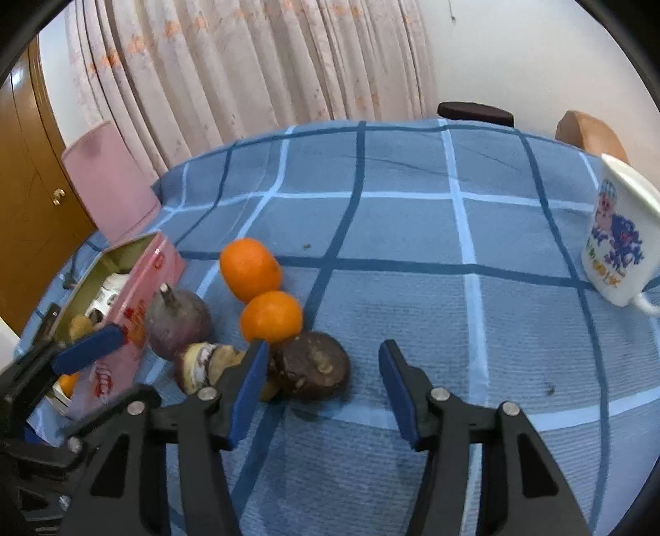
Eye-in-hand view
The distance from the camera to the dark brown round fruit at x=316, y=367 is 113 millimeters.
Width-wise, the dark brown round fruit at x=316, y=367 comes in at 39 millimeters.
